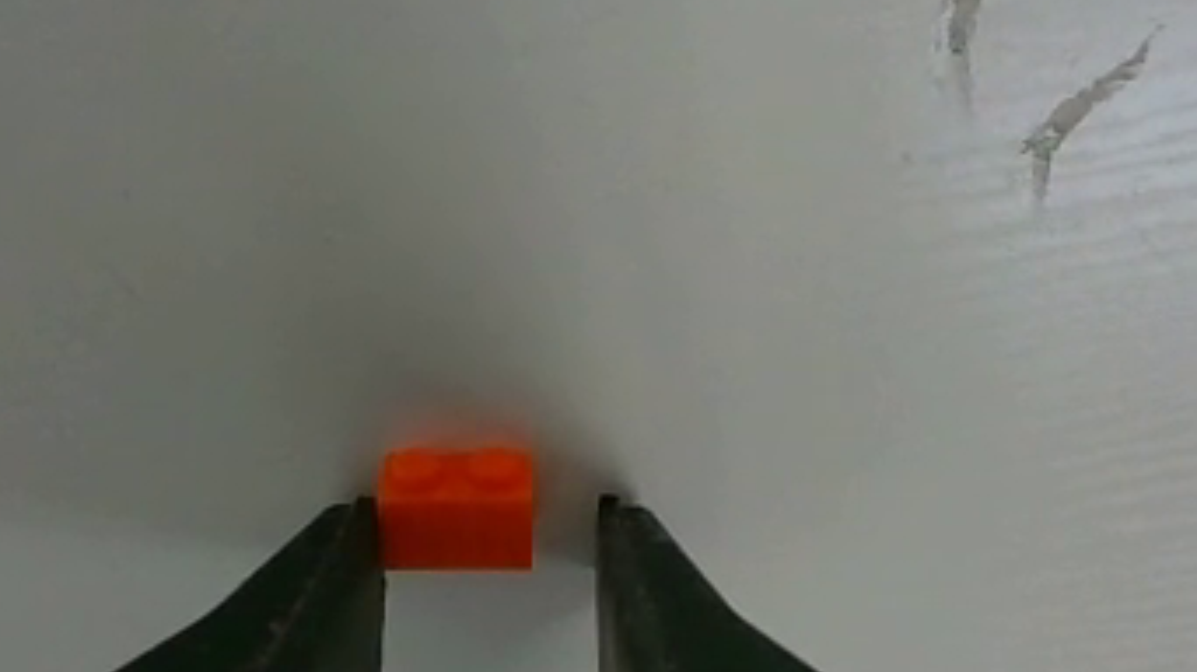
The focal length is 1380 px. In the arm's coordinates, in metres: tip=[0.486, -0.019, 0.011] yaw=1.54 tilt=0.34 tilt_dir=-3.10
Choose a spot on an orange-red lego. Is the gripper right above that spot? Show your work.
Orange-red lego: pixel (456, 512)
Where the gripper would land: (483, 529)
Error right in the picture: about -0.002 m
Error up in the picture: about 0.008 m
Picture right, in the arm's axes = (cos(yaw), sin(yaw)) = (cos(1.54), sin(1.54)) = (0.031, 1.000)
Picture up, in the arm's axes = (-sin(yaw), cos(yaw)) = (-1.000, 0.031)
Move = error right * picture right + error up * picture up = -0.002 * (0.031, 1.000) + 0.008 * (-1.000, 0.031) = (-0.008, -0.002) m
Goal = tip + move = (0.486, -0.019) + (-0.008, -0.002) = (0.478, -0.021) m
Length of the move = sqrt((-0.008)^2 + (-0.002)^2) = 0.008 m
Lined up (within 0.02 m)? 0.008 < 0.02, so yes
